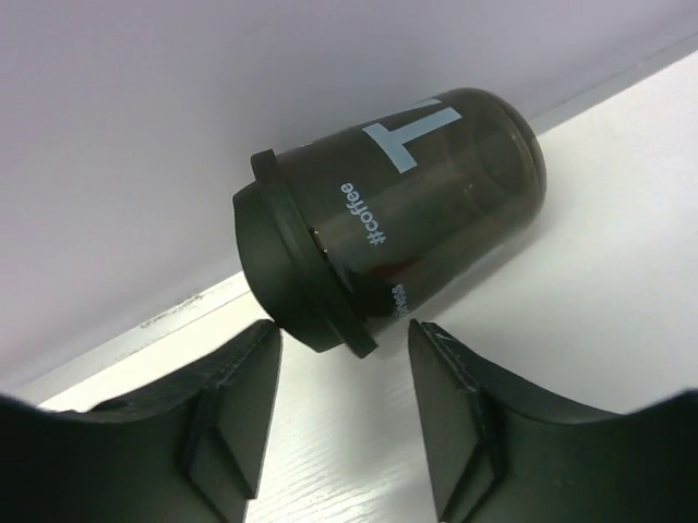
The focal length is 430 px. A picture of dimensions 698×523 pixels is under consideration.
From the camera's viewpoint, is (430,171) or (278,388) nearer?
(430,171)

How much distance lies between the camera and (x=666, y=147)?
19.7cm

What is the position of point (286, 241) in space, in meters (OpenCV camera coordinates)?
(-0.017, -0.005, 0.120)

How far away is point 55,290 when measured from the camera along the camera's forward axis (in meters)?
0.222

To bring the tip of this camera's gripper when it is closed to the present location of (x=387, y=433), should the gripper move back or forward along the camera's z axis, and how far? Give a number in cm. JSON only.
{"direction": "forward", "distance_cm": 3.6}

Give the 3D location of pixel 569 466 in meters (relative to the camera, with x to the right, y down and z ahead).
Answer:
(0.026, 0.024, 0.049)

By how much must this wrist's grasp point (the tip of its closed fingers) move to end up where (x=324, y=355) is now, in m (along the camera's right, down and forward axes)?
(-0.008, 0.027, 0.056)

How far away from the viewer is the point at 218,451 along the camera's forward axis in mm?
88

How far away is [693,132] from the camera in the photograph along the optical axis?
0.647 ft

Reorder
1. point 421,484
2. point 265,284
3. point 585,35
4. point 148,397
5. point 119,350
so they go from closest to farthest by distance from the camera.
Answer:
point 148,397 < point 265,284 < point 421,484 < point 585,35 < point 119,350

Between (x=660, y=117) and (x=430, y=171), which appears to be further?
(x=660, y=117)

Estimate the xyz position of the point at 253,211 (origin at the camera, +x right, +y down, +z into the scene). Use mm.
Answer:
(-28, -15, 129)

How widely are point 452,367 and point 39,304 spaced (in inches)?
8.86

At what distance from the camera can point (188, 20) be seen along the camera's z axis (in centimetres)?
14.6

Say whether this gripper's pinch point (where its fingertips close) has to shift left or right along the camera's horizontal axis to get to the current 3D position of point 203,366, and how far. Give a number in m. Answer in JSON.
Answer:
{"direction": "left", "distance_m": 0.030}

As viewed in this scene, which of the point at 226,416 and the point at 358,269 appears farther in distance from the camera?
the point at 358,269

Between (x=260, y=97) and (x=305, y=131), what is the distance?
27mm

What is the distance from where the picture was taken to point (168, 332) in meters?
0.240

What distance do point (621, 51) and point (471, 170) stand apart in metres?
0.145

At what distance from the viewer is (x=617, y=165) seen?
0.200 m

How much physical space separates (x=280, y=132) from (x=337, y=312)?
102 millimetres

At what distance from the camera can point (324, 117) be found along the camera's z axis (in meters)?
0.193

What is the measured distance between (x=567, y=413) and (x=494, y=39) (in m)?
0.176

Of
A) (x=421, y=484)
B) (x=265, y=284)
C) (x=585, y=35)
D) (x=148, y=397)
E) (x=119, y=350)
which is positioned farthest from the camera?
(x=119, y=350)

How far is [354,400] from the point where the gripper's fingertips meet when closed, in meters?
0.063

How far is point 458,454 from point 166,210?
6.71 inches

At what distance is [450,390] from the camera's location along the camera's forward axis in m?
0.100
